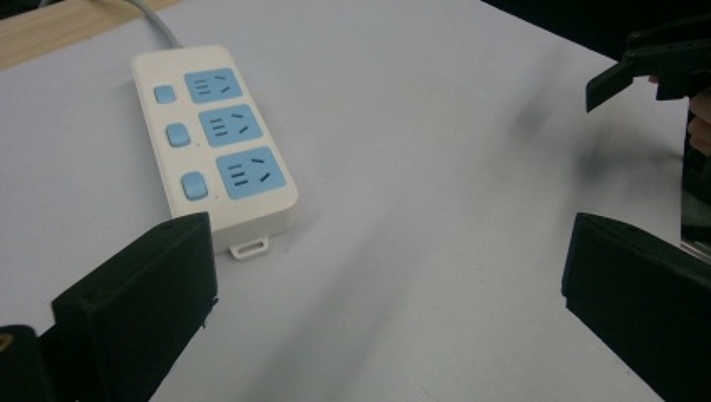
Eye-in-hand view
Let me know the depth of pixel (361, 350).
[A] 0.201 m
[B] 0.106 m
[C] 0.379 m
A
Seen from the camera, which is farther off, pixel (354, 208) or pixel (143, 329)?
[A] pixel (354, 208)
[B] pixel (143, 329)
A
Pixel (361, 350) and pixel (354, 208): distance?
[A] 0.196 m
[B] 0.405 m
[C] 0.095 m
C
How big is the depth gap between pixel (458, 99) and pixel (19, 171)?
[A] 0.040 m
[B] 0.070 m
[C] 0.123 m
[D] 0.023 m
C
How far back from the lens is pixel (250, 379)?
[A] 0.320 m
[B] 0.183 m
B
Would you say pixel (49, 275) sits under 0.5 m away from the camera?
[A] No
[B] Yes
B
